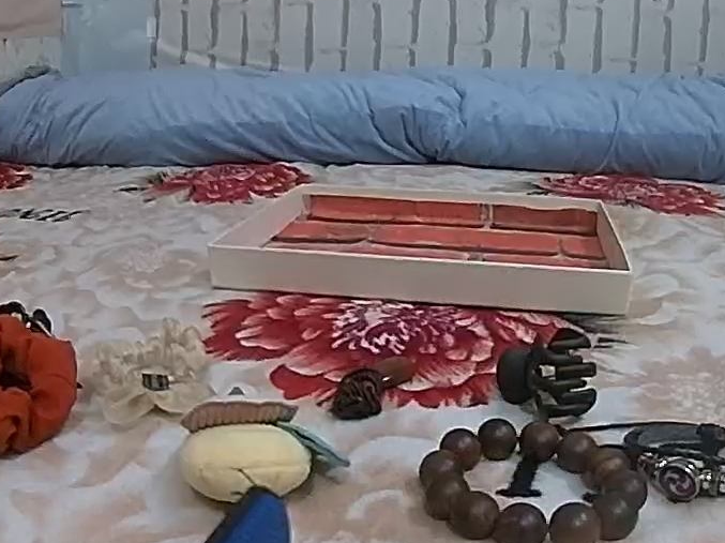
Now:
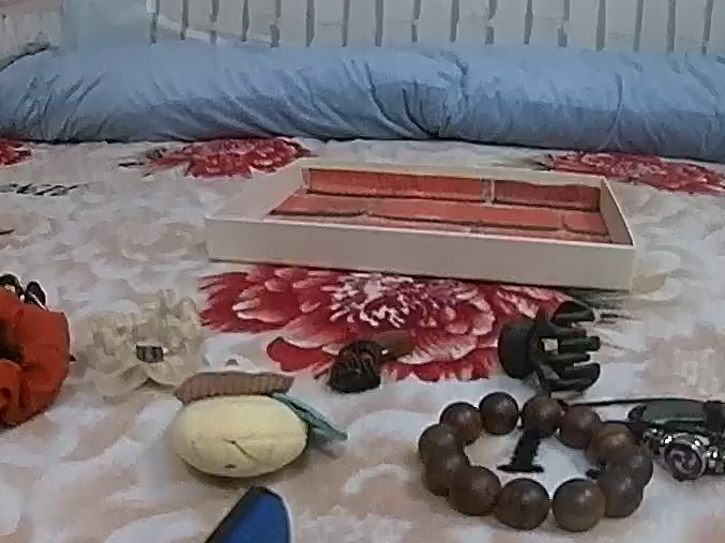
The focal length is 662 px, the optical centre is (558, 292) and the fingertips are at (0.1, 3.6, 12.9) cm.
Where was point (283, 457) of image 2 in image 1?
[288, 484]
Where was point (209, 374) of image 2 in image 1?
[215, 403]
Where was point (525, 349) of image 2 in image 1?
[523, 375]
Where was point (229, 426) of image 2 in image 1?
[236, 455]
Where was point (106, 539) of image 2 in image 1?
out of view
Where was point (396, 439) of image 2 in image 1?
[398, 465]
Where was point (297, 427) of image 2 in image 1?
[301, 455]
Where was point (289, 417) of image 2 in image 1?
[293, 444]
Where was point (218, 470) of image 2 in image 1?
[225, 497]
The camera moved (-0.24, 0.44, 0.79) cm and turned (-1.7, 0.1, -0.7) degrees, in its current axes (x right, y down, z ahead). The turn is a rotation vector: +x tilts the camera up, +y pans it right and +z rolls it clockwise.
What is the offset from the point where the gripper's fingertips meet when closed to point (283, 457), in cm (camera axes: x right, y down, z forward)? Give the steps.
In image 1: (288, 484)
Lens distortion: too large to triangulate
Depth ≈ 23.2 cm
Right of the camera ≈ -10.5 cm
Down from the camera ≈ 6.3 cm
From the fingertips = (right, down, depth) − fingertips = (-10.5, 6.3, 23.2) − (0.1, 3.6, 12.9) = (-10.6, 2.7, 10.3) cm
Between the fingers? no
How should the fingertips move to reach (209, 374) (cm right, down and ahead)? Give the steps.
In image 1: (215, 403)
Lens distortion: too large to triangulate
Depth ≈ 23.1 cm
Right of the camera ≈ -13.6 cm
Down from the camera ≈ 3.2 cm
From the fingertips = (right, down, depth) − fingertips = (-13.6, 3.2, 23.1) − (0.1, 3.6, 12.9) = (-13.7, -0.4, 10.2) cm
Between the fingers? no
